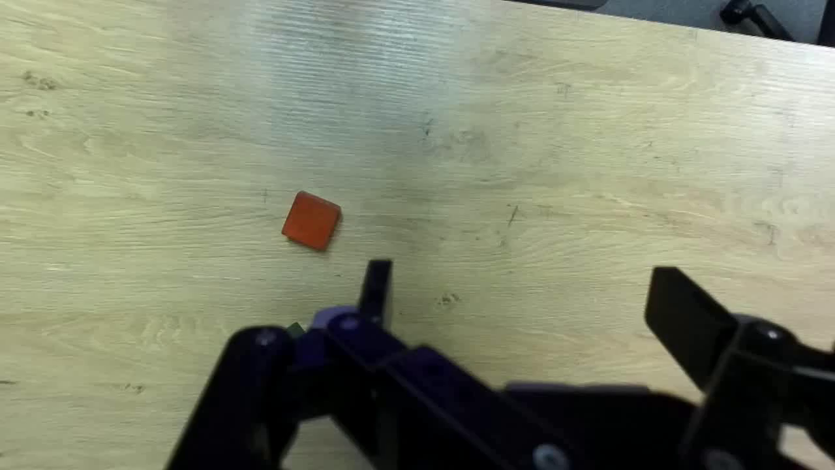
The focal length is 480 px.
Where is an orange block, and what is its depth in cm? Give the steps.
Pixel: (311, 220)
Edge pixels: (302, 243), (321, 198)
Size in the image = √((321 - 302)² + (243 - 198)²) = 49 px
Actual size ≈ 4.5 cm
Distance from the camera = focal length × actual size / size in the image = 480 × 4.5 / 49 = 44.1 cm
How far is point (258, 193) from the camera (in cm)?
44.0
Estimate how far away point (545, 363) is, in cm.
50.5
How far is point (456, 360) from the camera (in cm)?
49.1
